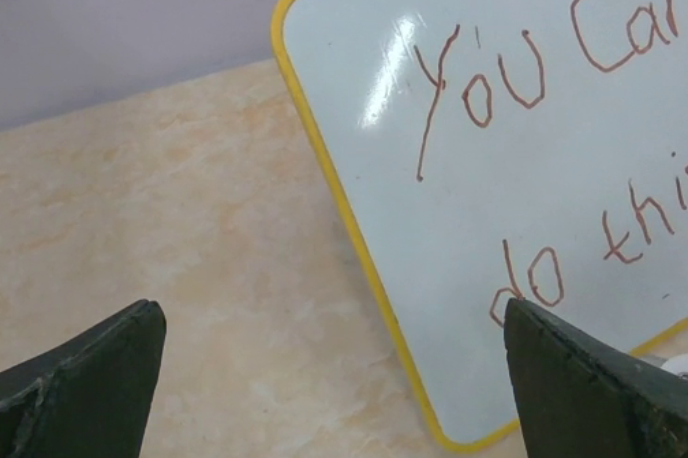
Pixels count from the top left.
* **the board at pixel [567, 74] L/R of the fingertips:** right
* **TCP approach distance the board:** 19.8 centimetres
